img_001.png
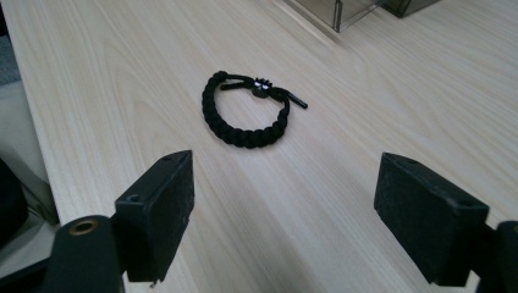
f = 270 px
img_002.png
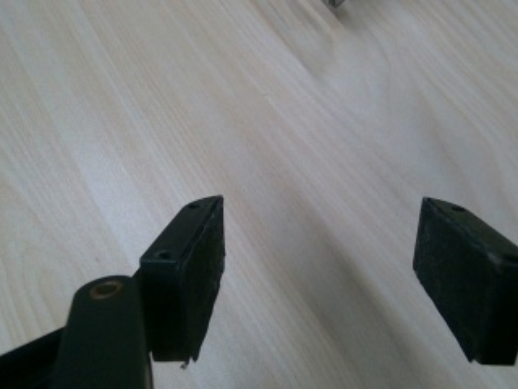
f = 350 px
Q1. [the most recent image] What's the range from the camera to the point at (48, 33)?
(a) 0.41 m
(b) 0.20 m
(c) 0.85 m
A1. b

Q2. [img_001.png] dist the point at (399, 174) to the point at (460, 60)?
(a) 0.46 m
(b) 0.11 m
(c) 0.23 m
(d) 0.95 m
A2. c

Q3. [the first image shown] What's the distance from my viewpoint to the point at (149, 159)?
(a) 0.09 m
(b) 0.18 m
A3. b

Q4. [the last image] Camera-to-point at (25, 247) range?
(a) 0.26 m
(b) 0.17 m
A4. b

